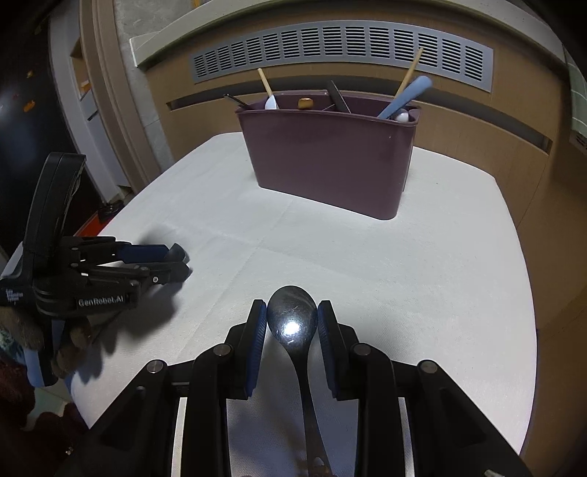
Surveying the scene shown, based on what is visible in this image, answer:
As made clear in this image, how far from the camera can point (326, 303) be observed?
11.8 cm

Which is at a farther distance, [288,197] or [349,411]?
[288,197]

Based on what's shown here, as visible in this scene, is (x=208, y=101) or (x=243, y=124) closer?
(x=243, y=124)

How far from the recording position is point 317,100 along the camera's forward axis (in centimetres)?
22.4

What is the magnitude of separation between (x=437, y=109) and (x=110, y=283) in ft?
1.454

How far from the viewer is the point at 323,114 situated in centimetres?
16.3

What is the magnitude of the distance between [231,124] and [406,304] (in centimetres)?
49.7

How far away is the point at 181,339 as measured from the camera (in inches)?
6.12

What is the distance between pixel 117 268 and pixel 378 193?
230mm

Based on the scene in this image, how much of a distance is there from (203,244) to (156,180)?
0.251 metres

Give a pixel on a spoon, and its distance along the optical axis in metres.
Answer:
(292, 319), 0.122 metres

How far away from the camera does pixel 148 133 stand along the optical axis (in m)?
0.501

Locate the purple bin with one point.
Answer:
(330, 161)

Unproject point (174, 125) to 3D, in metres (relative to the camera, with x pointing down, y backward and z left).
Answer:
(-0.354, -0.515, 0.340)

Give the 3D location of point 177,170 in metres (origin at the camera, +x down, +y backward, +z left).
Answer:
(-0.151, -0.375, 0.221)

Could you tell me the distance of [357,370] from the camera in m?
0.072

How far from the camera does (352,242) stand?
0.201 meters

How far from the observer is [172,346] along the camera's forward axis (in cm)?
15.1

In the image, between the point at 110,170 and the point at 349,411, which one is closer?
the point at 349,411
